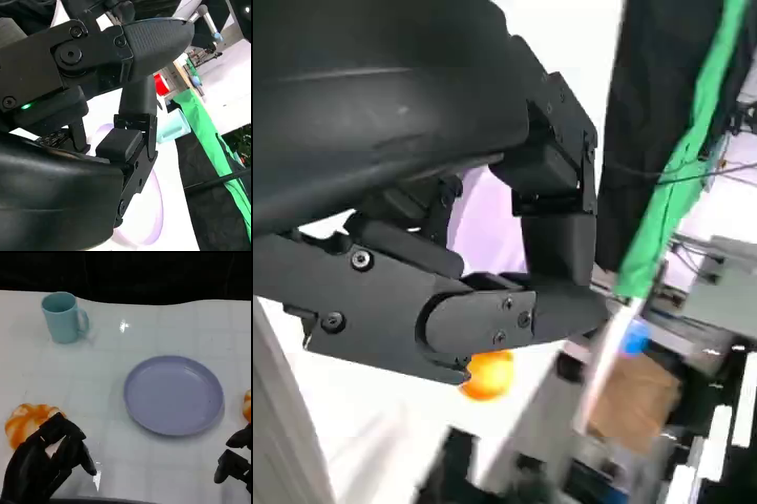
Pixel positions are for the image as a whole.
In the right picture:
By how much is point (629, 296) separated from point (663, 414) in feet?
2.130

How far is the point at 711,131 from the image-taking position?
1020mm

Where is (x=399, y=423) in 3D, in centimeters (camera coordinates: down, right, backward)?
(15.8, -9.6, -38.4)

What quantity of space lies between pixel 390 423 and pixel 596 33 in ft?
1.535

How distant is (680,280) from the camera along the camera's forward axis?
2.065m

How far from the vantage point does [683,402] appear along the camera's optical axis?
76.76 inches

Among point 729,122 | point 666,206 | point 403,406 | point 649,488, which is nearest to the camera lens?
point 403,406

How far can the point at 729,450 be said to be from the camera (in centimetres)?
484.5

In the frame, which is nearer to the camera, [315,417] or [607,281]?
[315,417]

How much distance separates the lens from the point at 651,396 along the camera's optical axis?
1353 mm

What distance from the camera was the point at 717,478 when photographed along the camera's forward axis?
4933 mm

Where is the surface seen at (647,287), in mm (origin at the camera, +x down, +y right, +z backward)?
(86, 349, -990)

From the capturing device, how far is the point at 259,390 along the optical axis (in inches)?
48.51

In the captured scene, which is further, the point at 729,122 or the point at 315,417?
the point at 729,122

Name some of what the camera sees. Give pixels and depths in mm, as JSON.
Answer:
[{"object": "green cloth", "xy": [679, 157], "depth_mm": 791}]

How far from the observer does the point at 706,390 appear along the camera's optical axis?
1971 mm

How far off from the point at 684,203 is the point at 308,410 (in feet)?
3.700

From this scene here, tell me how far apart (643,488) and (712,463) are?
1.074 m
